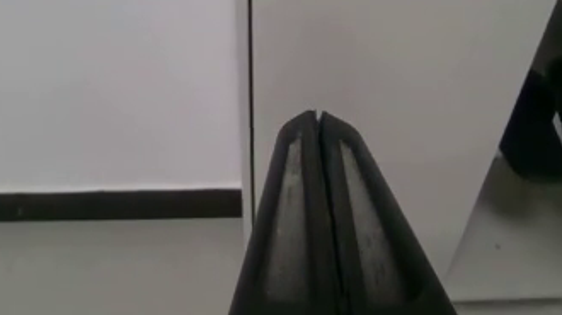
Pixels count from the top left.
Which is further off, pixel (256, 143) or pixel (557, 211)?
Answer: pixel (557, 211)
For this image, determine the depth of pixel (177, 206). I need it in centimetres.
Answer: 109.9 cm or so.
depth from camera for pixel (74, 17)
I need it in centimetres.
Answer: Looks like 81.5 cm.
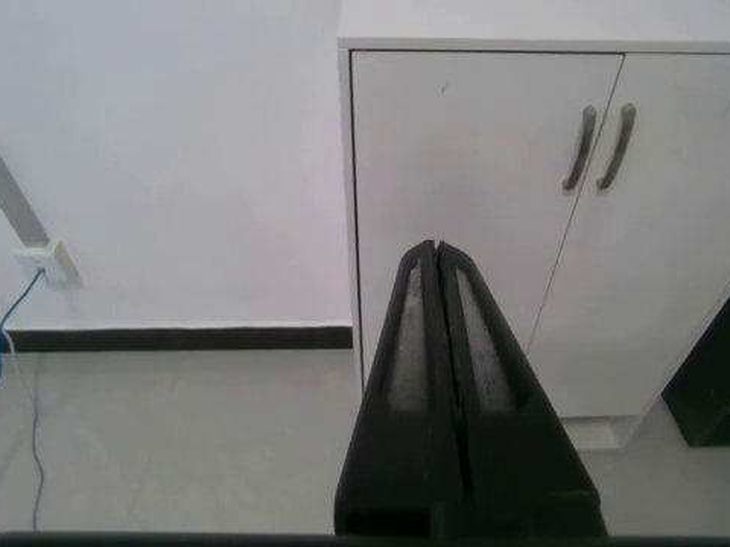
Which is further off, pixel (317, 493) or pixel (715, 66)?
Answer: pixel (317, 493)
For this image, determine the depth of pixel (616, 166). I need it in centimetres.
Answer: 55.8 cm or so.
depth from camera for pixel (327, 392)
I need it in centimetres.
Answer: Looks like 118.6 cm.
